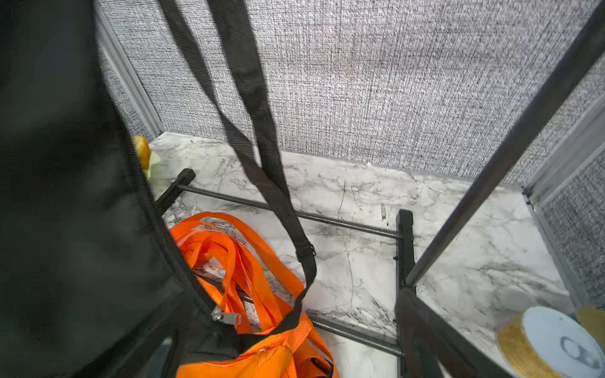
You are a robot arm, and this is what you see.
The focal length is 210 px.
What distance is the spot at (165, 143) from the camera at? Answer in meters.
0.791
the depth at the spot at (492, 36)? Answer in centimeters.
38.7
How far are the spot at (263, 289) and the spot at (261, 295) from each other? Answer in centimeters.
1.0
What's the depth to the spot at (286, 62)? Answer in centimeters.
54.3
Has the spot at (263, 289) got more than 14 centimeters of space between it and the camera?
Yep.
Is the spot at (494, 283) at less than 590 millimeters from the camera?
Yep.
